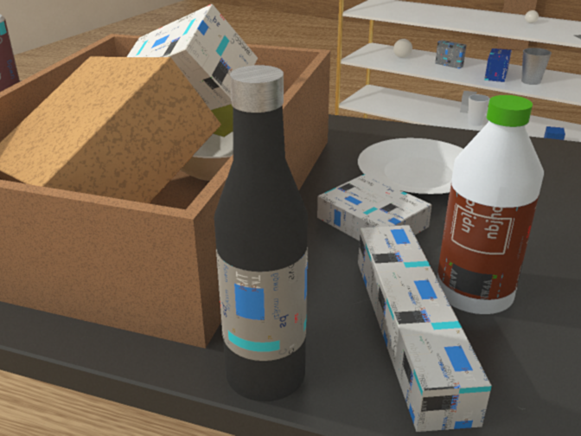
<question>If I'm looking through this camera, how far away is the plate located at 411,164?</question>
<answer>about 756 millimeters</answer>
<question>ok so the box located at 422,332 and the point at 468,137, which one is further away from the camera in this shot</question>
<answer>the point at 468,137</answer>
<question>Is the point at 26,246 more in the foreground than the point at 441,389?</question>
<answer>no</answer>
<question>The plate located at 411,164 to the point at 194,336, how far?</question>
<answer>about 376 millimeters</answer>
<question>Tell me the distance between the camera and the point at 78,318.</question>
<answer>about 524 millimeters</answer>
